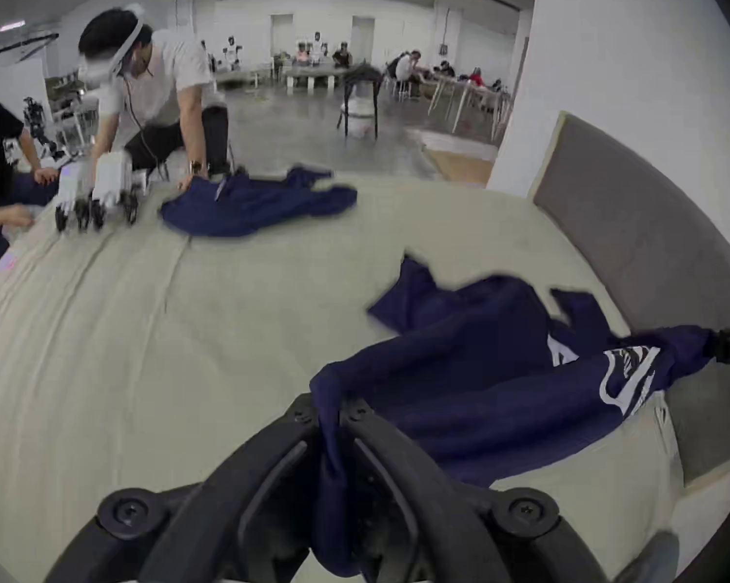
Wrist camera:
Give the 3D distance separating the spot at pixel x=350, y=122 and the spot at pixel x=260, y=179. 232.6 centimetres.
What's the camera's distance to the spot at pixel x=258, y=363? 36.2 centimetres.
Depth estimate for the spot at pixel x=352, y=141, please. 261.6 centimetres.
